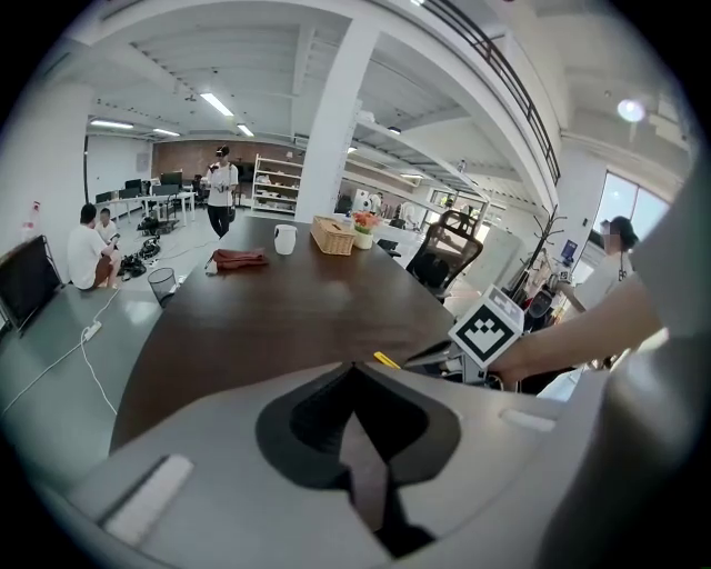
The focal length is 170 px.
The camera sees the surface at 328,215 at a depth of 112 cm.
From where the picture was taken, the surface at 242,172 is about 395 cm away.
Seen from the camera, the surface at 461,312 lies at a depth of 221 cm.
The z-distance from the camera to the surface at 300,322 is 33 cm.
